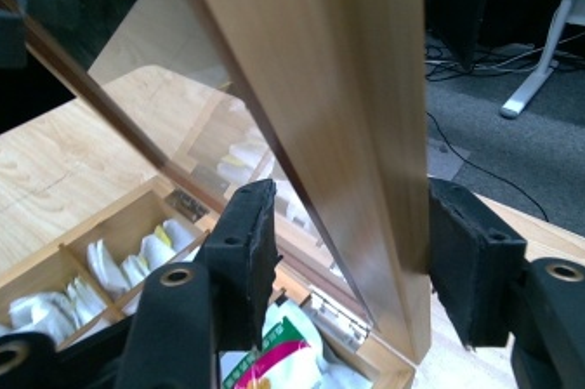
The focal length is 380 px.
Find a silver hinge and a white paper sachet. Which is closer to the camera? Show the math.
Silver hinge: pixel (332, 316), depth ≈ 20.3 cm
White paper sachet: pixel (106, 271), depth ≈ 24.5 cm
Depths: 20.3 < 24.5
Answer: silver hinge
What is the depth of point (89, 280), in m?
0.237
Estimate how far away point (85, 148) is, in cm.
45.3
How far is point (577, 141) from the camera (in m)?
1.383
